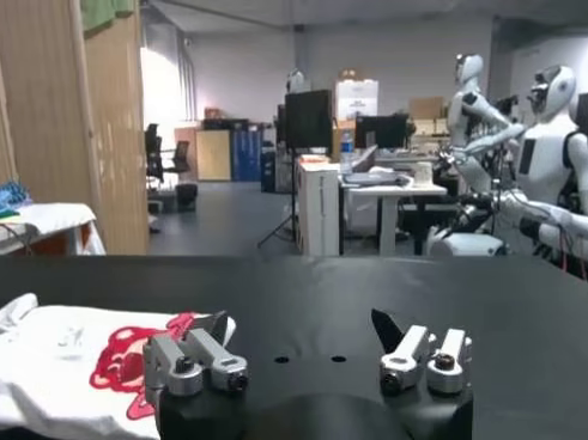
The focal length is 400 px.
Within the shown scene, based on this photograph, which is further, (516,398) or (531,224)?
(531,224)

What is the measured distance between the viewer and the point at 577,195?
1728 millimetres

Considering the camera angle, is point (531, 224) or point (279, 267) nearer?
point (279, 267)

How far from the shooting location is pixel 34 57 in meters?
2.09

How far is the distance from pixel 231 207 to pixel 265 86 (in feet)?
8.29

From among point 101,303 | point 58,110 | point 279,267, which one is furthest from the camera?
point 58,110

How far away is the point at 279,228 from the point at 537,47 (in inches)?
225.52

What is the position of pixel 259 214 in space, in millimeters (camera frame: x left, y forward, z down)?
(445, 4994, -66)

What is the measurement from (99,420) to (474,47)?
7589 millimetres

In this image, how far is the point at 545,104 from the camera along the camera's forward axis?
175.9 centimetres

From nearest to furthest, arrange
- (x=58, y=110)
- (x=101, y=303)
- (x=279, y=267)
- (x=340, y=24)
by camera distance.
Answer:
1. (x=101, y=303)
2. (x=279, y=267)
3. (x=58, y=110)
4. (x=340, y=24)

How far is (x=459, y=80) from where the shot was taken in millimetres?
2770

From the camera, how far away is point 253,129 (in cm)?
704.2

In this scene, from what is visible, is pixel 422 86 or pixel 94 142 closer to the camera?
pixel 94 142

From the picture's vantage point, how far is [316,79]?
6.75 metres

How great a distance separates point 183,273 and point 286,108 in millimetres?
1868

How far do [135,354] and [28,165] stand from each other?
2384 millimetres

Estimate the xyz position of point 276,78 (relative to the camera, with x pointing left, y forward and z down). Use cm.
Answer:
(31.3, 674.7, -241.8)

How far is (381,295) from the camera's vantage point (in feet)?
1.82

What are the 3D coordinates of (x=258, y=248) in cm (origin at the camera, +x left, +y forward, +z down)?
(33.2, 359.7, 25.8)

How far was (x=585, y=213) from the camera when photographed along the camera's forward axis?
1630mm

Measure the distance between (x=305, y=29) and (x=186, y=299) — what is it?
22.350ft

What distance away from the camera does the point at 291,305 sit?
0.53m
